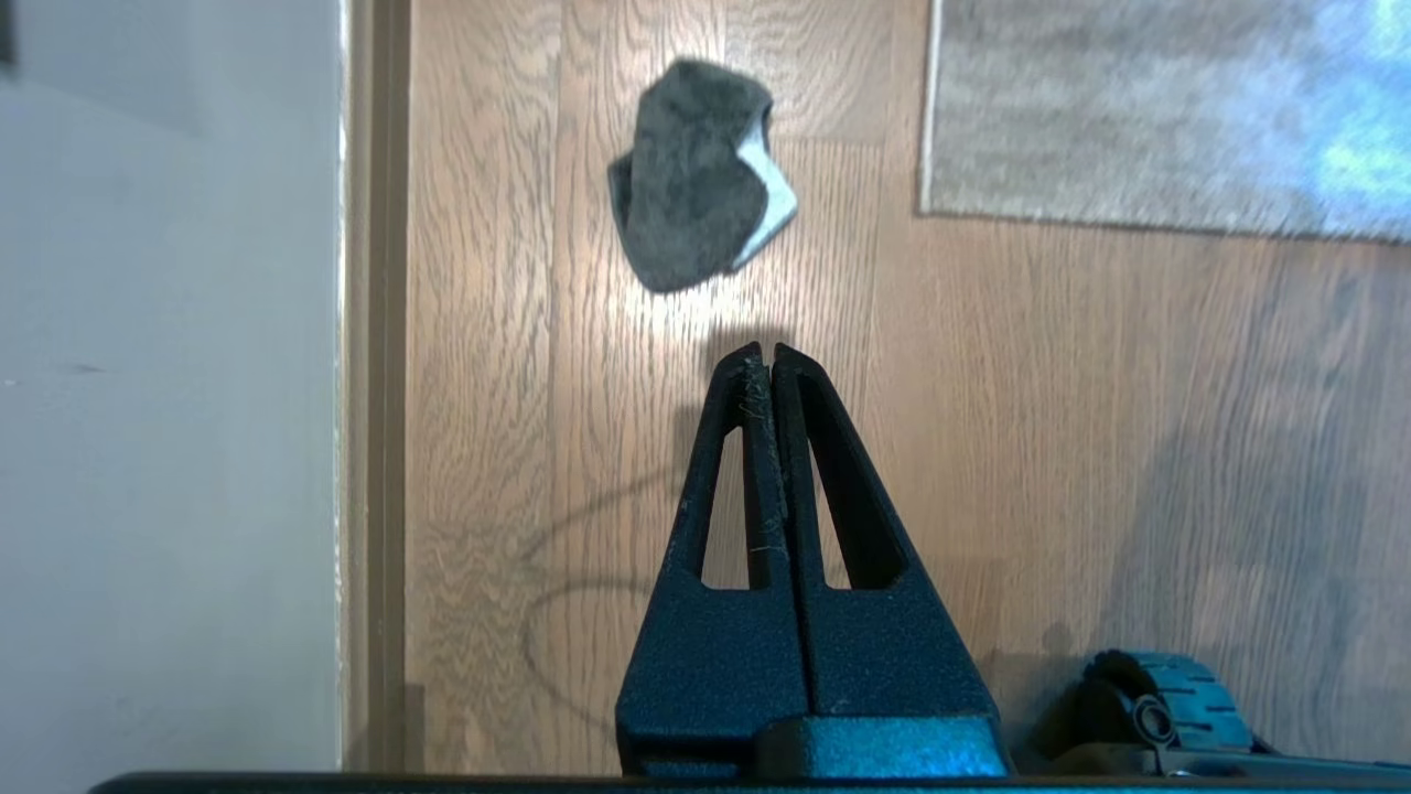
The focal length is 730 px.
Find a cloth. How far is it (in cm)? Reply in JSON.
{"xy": [693, 207], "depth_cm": 53.3}
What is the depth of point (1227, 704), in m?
0.49
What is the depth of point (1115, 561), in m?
0.60
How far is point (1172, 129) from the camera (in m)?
0.55
